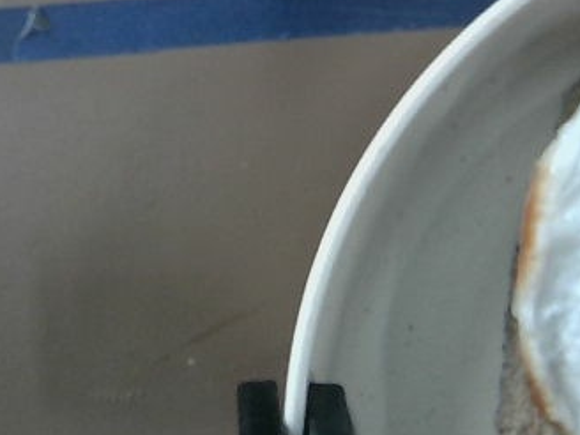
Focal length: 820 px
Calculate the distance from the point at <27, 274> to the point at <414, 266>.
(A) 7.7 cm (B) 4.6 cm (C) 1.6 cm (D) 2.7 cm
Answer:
A
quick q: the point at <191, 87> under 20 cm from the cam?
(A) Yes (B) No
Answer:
A
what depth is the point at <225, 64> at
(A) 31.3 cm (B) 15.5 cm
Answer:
B
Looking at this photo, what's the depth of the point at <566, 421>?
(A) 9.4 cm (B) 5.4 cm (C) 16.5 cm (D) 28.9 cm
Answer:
C
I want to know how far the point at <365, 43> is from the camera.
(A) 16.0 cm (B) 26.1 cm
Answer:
A
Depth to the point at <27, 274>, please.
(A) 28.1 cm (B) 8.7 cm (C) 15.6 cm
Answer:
C
